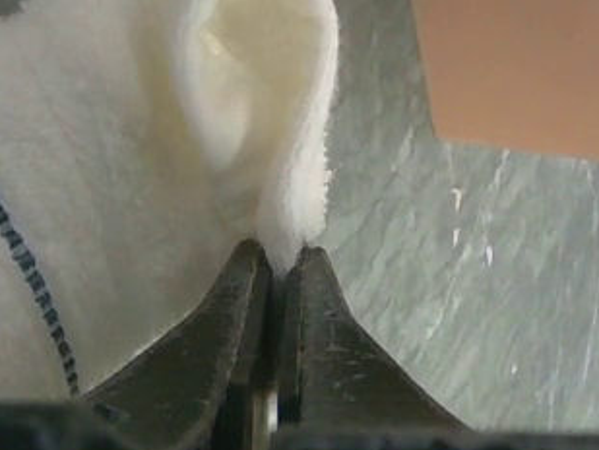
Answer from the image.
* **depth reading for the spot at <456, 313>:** 32.4 cm
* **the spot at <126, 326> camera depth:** 16.1 cm
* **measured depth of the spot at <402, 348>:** 29.6 cm
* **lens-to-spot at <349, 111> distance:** 24.7 cm
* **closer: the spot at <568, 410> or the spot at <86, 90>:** the spot at <86, 90>
